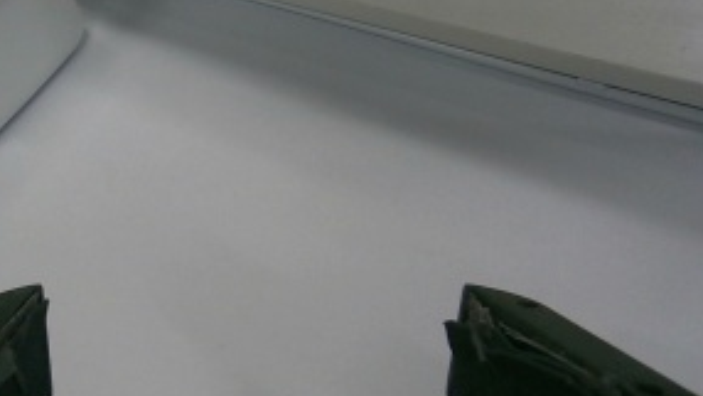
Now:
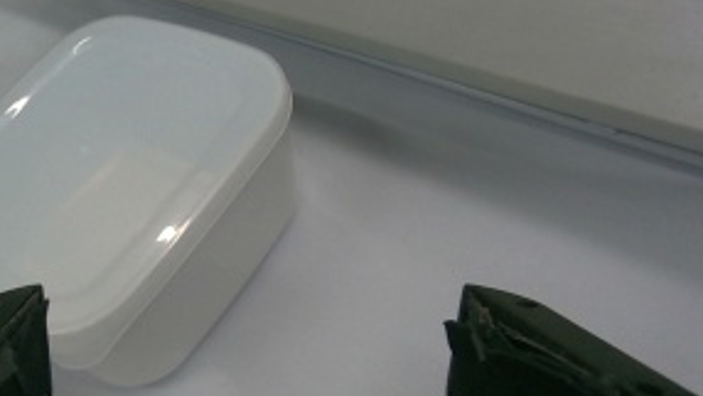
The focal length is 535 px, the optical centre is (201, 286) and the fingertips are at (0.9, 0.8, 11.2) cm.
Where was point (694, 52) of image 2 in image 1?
[683, 5]
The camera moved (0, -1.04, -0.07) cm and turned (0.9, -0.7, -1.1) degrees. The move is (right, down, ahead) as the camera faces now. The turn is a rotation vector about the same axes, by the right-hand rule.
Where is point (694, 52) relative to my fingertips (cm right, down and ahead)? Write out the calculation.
Match in image 1: (683, 5)
Lens distortion: small
With the camera's turn undone = (683, 5) rotated by (-0.9, 0.7, 1.1) degrees = (696, 22)
Disparity in y = 22 - 52 = -30 px
Pixels from centre = 22 - 286 = -264 px
Depth = (focal length * move down - pixels from centre * move ahead) / disparity = (535 * (-1.04) - (-264) * (-0.07)) / (-30) = (-556.4 - 18.48) / (-30) = -574.88 / (-30) = 19.2 cm
Right of the camera = (x - centre x) * depth / focal length = (694 - 201) * 19.2 / 535 = 17.7 cm
Down from the camera = (y - centre y) * depth / focal length = (52 - 286) * 19.2 / 535 = -8.4 cm
Offset = (right, down, depth) - fingertips = (17.7, -8.4, 19.2) - (0.9, 0.8, 11.2) = (16.8, -9.2, 8.0) cm
Would the fingertips close on that exact spot? no
